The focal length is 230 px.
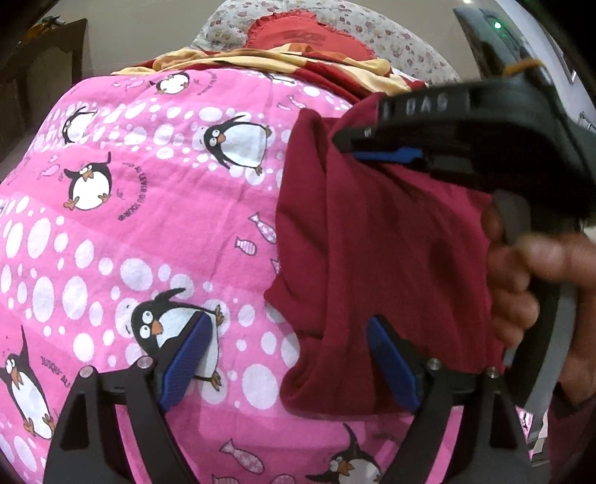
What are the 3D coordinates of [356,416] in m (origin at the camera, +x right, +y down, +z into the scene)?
(0.040, 0.094, 0.105)

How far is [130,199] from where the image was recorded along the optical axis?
0.11 m

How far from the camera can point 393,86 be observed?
0.23 meters

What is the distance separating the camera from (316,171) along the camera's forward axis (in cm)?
13.2

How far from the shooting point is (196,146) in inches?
5.73

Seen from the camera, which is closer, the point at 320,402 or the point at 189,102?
the point at 320,402

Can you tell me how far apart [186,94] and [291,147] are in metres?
0.12

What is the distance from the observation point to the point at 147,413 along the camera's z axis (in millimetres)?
46

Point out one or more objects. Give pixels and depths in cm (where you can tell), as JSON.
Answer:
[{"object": "pink penguin bedsheet", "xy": [130, 223], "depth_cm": 10.7}, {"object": "dark red garment", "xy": [379, 260], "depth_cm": 12.3}, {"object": "floral pillow", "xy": [227, 25]}]

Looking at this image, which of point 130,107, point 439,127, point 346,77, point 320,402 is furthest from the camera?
point 346,77

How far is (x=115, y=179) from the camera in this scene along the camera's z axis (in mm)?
111

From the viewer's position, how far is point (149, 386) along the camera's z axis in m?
0.06

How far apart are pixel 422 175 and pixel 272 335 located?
16.8 cm

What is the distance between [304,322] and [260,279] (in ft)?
0.12

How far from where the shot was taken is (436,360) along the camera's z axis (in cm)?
7.0

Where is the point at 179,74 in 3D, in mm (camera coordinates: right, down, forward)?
(-108, -179, 154)

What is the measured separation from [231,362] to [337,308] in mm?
59

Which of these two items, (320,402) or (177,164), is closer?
(320,402)
